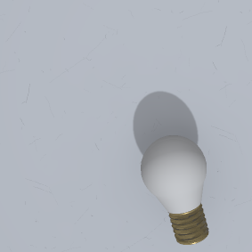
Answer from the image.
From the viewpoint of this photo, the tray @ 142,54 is 0.16 meters away.
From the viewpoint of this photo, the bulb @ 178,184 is 0.15 meters away.
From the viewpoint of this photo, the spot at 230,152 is 0.17 meters away.
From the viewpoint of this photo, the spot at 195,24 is 0.16 meters away.
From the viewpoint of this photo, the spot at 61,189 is 0.17 meters away.
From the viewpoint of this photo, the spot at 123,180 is 0.17 meters away.
